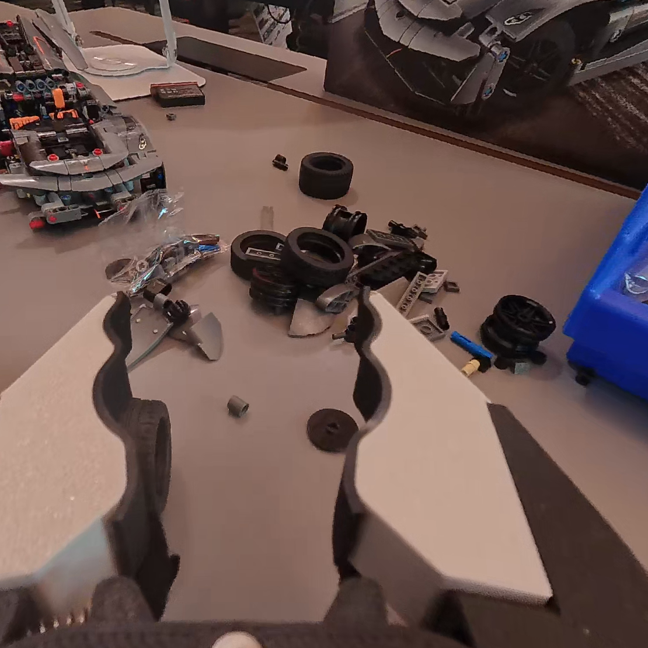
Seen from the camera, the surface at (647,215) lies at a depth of twenty-four centimetres.
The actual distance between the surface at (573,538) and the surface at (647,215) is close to twenty-one centimetres.
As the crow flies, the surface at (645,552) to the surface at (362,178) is thirty-three centimetres.
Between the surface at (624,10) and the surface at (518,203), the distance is sixteen centimetres.
